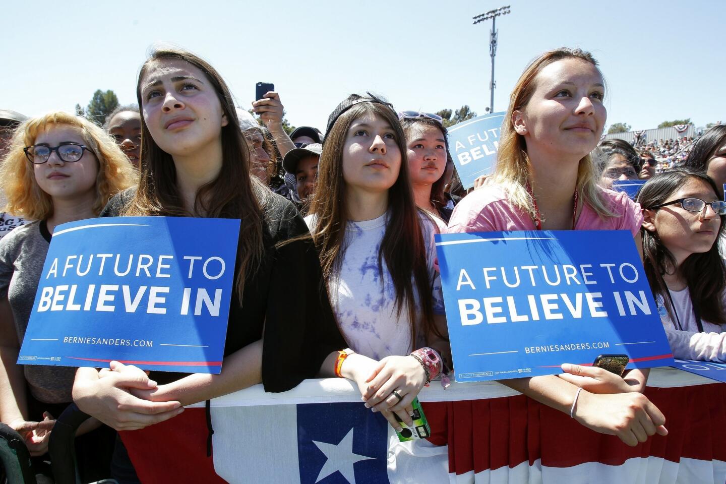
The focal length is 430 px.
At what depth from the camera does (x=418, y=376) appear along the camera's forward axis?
1.48m

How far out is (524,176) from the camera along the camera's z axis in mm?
1935

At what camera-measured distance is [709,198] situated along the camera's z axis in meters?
2.14

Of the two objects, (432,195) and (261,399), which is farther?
(432,195)

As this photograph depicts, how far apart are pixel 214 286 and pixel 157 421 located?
0.48 m

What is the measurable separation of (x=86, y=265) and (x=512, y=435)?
5.76 feet

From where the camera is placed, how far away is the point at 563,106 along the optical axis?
1.77 metres

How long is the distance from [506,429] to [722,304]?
1.42 m

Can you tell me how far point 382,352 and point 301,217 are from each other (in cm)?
66

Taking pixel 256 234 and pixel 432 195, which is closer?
pixel 256 234

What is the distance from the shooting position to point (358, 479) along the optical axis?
1.59m

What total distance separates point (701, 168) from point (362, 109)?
9.58 feet

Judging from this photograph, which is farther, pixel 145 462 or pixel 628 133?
pixel 628 133

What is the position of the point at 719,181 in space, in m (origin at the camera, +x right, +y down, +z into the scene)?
(2.62, -0.45, 3.14)

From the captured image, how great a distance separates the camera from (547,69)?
1851 millimetres

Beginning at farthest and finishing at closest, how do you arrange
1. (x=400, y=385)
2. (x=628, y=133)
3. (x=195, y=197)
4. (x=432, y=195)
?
(x=628, y=133) → (x=432, y=195) → (x=195, y=197) → (x=400, y=385)

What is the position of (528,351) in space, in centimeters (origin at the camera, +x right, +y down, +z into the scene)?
(59, 39, 153)

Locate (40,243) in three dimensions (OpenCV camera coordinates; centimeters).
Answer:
(-163, 1, 215)

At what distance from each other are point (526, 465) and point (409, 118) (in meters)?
2.27

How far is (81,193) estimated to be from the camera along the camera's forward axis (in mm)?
2277

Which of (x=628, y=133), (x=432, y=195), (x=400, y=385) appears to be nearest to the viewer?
(x=400, y=385)

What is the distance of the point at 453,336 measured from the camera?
1.54 m

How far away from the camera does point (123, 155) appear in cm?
243
